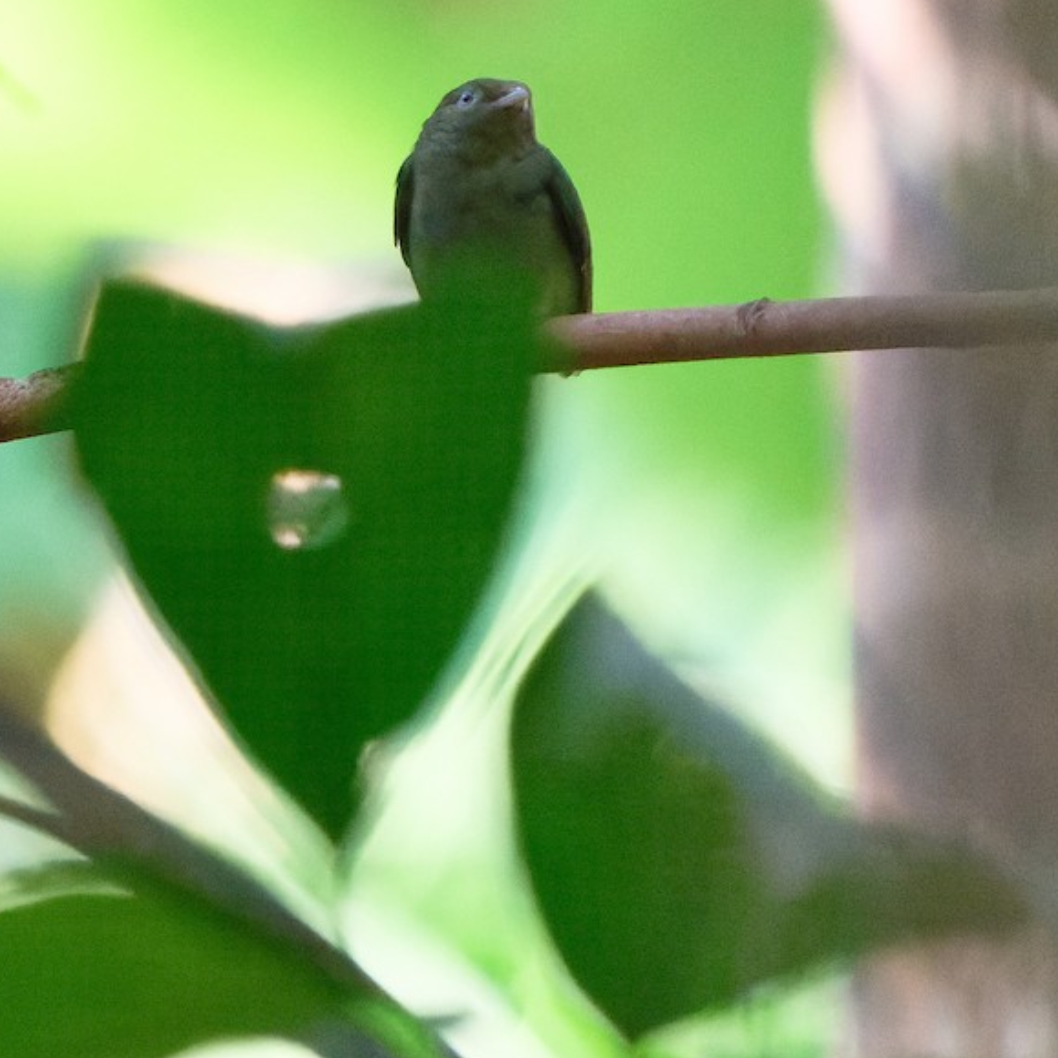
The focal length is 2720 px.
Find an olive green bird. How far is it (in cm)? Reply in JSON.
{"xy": [490, 196], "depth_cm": 58.5}
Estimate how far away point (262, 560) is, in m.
0.246
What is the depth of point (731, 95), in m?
0.682
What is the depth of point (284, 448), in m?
0.249
